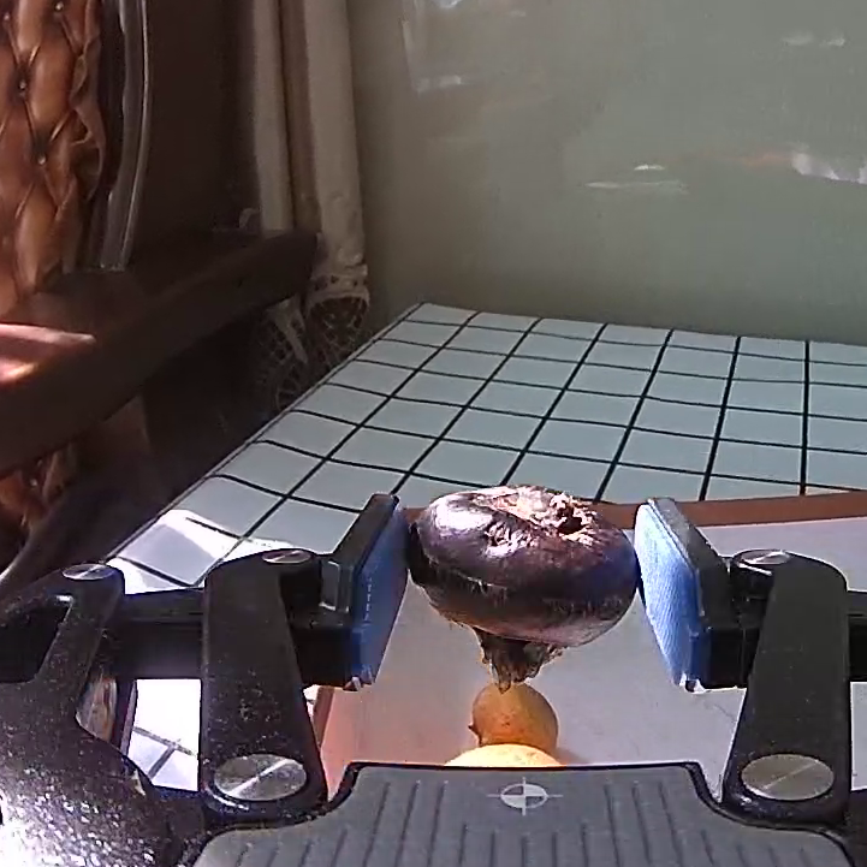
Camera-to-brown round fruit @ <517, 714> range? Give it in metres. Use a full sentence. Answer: The distance between the lens and the brown round fruit @ <517, 714> is 0.244 meters.
